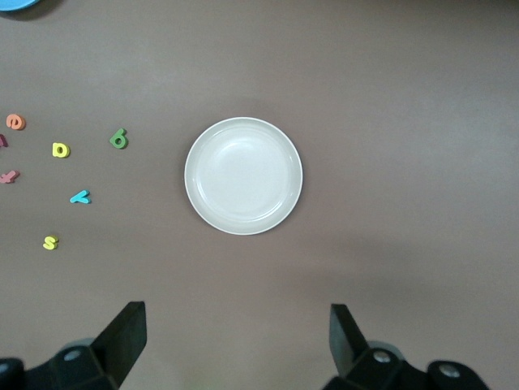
the beige plate at (243, 175) depth (from camera):
54.8 centimetres
